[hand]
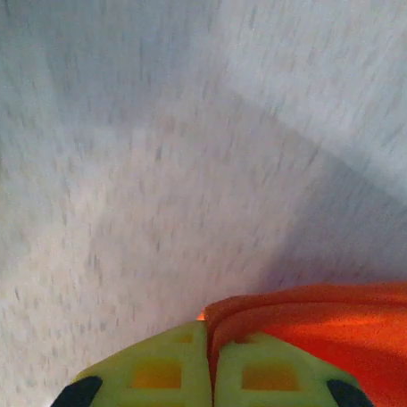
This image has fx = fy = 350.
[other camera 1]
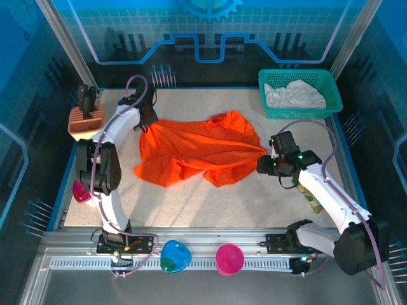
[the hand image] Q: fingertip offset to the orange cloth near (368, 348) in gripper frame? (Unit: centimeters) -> 8.5 centimeters to the right, 7.8 centimeters down, 6.9 centimeters forward
